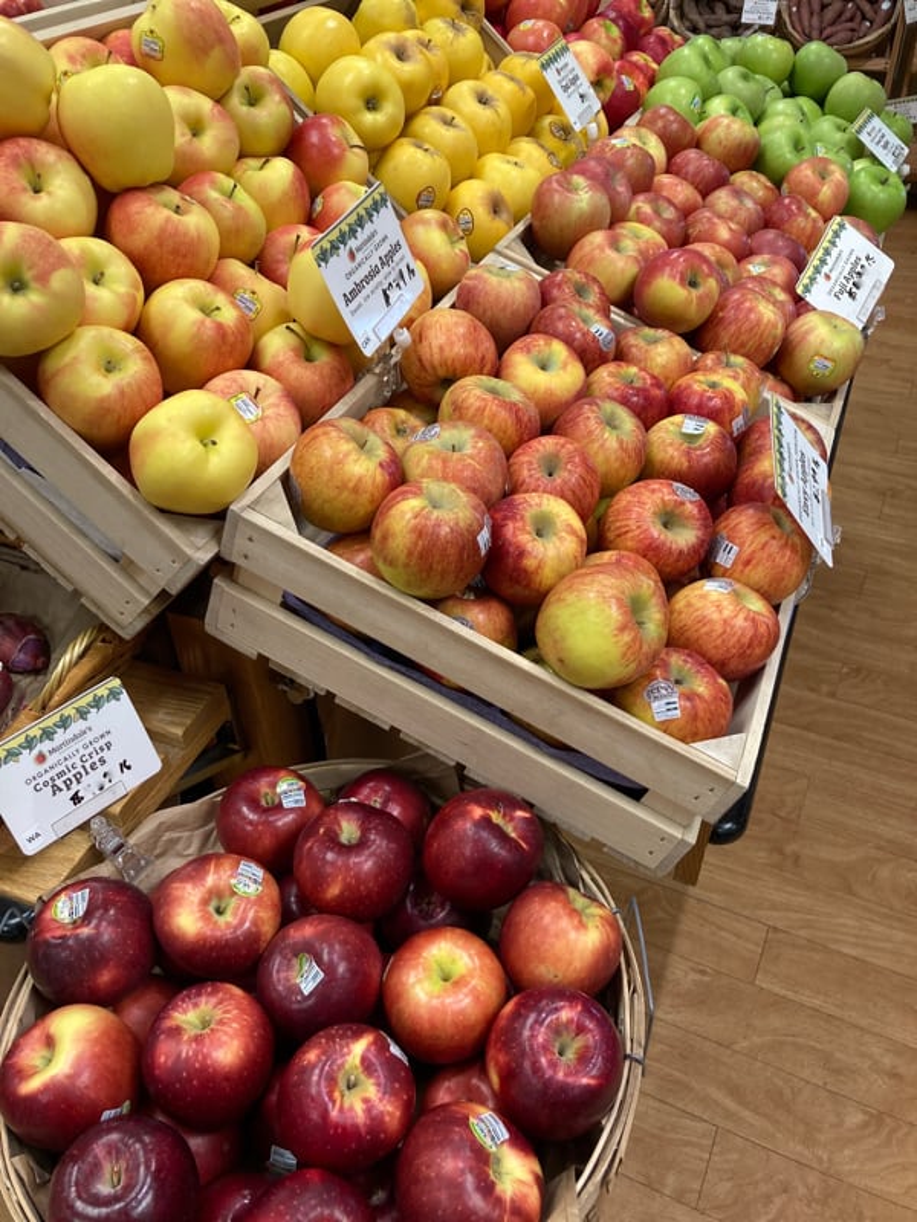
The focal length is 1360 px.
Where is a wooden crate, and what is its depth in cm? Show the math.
Location: (495, 686)
Opposite edges: (225, 553), (720, 814)
Size in the image = sqrt((720 - 225)^2 + (814 - 553)^2) = 560 px
Physical size ≈ 34.1 cm
Distance from the camera = focal length * physical size / size in the image = 1360 * 34.1 / 560 = 82.8 cm
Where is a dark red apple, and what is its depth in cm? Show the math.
Location: (90, 941)
Opposite edges: (38, 990), (145, 892)
Size in the image = sqrt((145 - 38)^2 + (990 - 892)^2) = 145 px
Physical size ≈ 8.1 cm
Distance from the camera = focal length * physical size / size in the image = 1360 * 8.1 / 145 = 76.0 cm
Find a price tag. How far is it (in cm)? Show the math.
Location: (369, 269)
Opposite edges: (367, 191), (375, 350)
Size in the image = sqrt((375 - 367)^2 + (350 - 191)^2) = 159 px
Physical size ≈ 10.7 cm
Distance from the camera = focal length * physical size / size in the image = 1360 * 10.7 / 159 = 91.5 cm
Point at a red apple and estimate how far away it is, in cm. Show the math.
Location: (554, 1062)
Opposite edges: (547, 986), (561, 1140)
Size in the image = sqrt((561 - 547)^2 + (1140 - 986)^2) = 155 px
Physical size ≈ 8.2 cm
Distance from the camera = focal length * physical size / size in the image = 1360 * 8.2 / 155 = 71.9 cm
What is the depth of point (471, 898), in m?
0.795
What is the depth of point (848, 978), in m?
1.180
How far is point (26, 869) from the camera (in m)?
0.847
